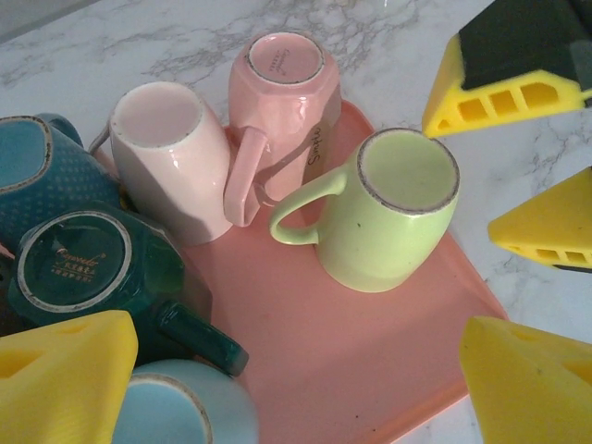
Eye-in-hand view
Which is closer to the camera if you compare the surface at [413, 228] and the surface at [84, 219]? the surface at [84, 219]
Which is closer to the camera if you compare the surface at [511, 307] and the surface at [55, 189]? the surface at [55, 189]
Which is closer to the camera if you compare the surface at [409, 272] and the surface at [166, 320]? the surface at [166, 320]
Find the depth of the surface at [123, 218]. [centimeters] approx. 16.6 cm
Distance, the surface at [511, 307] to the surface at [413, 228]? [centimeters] approx. 14.2 cm
